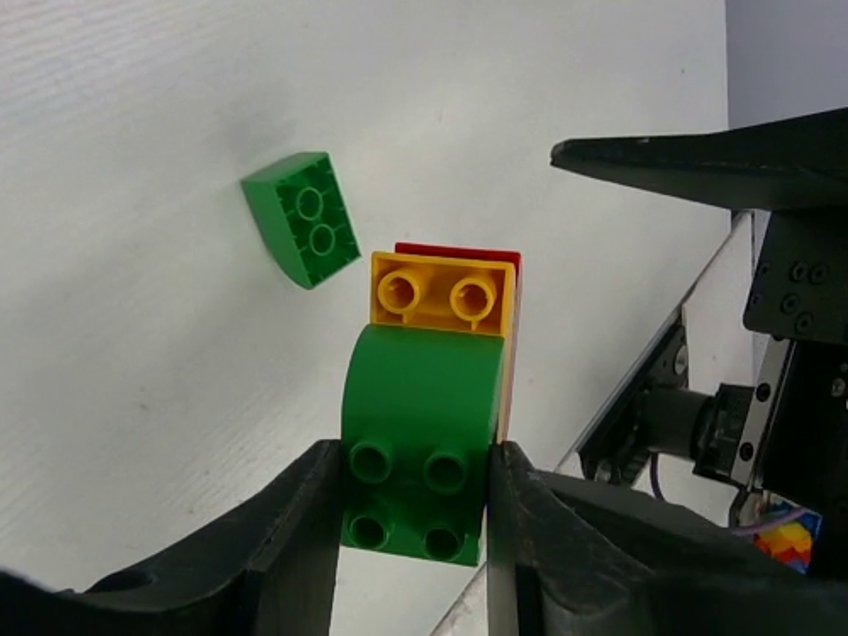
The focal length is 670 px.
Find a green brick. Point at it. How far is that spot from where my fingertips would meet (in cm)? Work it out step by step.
Where the fingertips would meet: pixel (406, 457), depth ≈ 14.9 cm
Green brick: pixel (295, 200), depth ≈ 26.2 cm
Ahead = object depth − fingertip depth = 26.2 − 14.9 = 11.3 cm
Right of the fingertips ≈ -4.8 cm
Down from the fingertips ≈ -8.8 cm
Total distance = √(ahead² + right² + down²) = √(11.3² + (-4.8)² + (-8.8)²) = 15.1 cm
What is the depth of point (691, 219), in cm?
61.8
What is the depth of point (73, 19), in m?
0.21
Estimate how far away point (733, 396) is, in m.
0.54
